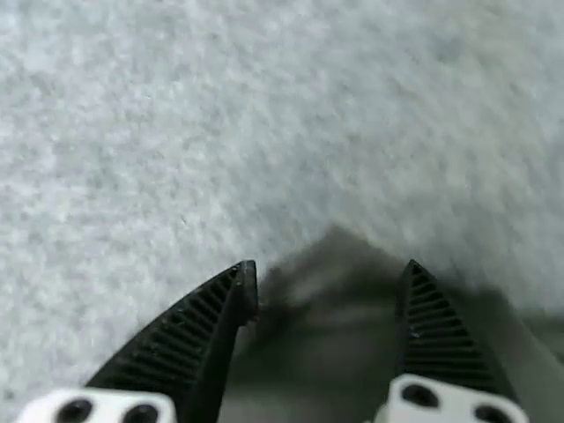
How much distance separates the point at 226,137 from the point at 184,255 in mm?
42

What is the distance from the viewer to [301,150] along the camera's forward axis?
0.12m

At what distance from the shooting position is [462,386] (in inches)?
3.13

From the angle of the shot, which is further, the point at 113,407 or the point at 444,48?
the point at 444,48

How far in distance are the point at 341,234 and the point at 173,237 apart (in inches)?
2.17

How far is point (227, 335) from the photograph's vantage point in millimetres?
110

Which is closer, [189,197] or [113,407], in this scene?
[113,407]

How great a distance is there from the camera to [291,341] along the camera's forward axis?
0.13 m

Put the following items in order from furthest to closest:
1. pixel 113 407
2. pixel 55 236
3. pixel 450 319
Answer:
1. pixel 55 236
2. pixel 450 319
3. pixel 113 407

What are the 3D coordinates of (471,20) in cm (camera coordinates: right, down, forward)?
(5.7, -5.3, 11.4)

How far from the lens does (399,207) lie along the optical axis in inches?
5.05

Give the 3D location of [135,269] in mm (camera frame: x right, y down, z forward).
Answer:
(-46, 21, 135)

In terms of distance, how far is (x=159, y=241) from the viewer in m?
0.13

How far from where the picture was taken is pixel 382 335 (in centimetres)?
13.0

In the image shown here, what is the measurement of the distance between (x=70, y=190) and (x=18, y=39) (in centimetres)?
4.7

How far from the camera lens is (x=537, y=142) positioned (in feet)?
0.40

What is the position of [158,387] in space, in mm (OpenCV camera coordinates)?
(-22, 36, 80)

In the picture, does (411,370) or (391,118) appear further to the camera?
(391,118)

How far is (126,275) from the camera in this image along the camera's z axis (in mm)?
136

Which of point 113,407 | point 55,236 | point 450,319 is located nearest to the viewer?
point 113,407

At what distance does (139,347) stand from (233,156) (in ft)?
0.20

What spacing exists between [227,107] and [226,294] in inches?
2.21

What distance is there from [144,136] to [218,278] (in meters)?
0.05
